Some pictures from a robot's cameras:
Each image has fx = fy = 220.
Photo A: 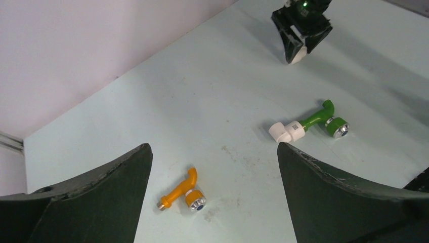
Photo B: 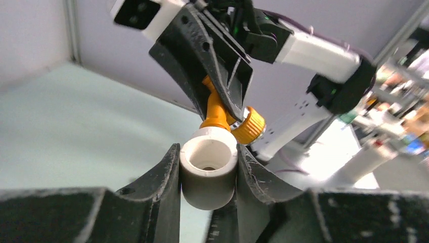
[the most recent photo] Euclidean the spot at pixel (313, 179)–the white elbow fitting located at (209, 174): 0.77 m
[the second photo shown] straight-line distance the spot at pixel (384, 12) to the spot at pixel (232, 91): 0.64 m
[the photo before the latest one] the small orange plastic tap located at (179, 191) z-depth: 0.46 m
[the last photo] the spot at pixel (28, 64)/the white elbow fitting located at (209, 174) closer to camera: the white elbow fitting located at (209, 174)
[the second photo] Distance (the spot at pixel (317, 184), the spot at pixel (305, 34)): 0.59 m
